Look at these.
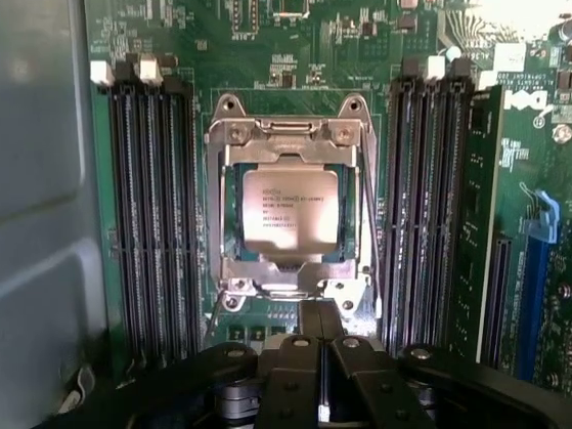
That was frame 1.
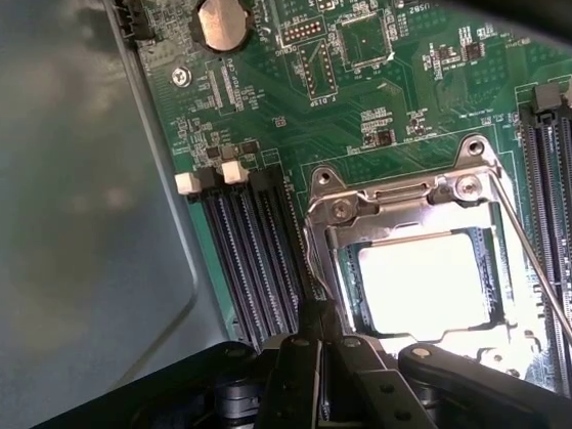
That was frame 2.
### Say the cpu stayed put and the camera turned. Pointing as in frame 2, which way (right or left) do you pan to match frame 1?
right

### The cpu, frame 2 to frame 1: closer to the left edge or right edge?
left edge

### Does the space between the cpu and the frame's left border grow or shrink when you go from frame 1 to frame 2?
grow

